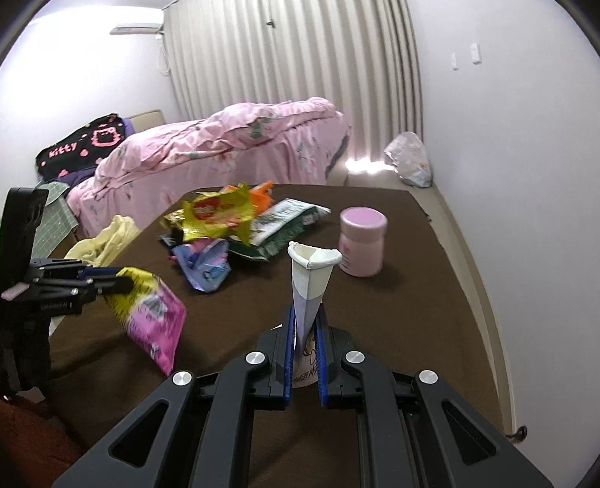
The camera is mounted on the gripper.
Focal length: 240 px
What is the depth value of the curtain at (295, 60)? Answer in metres. Just the number.
Answer: 1.827
From where this photo was taken, how far away is the pink floral quilt at (226, 148)? Answer in metres. Just the number.
Answer: 0.634
Tell me how far into the scene the flattened white paper cup at (308, 287) sits, measured from the camera. Answer in metres. Just the number.
Answer: 0.098
Who's closer to the camera, the surface at (326, 92) or the brown table at (399, 321)?
Answer: brown table at (399, 321)
distance camera the surface at (234, 377)
Answer in metres. Just the number.
Answer: 0.066
Estimate how far from the lens the surface at (327, 152) is. Answer in metres. Just the number.
Answer: 1.036
What is the distance between the camera and the surface at (421, 169)? Answer in metres. Just the number.
Answer: 1.596
What depth would a depth sensor at the camera report for the surface at (132, 151)? Answer in metres. Just the number.
Answer: 0.692
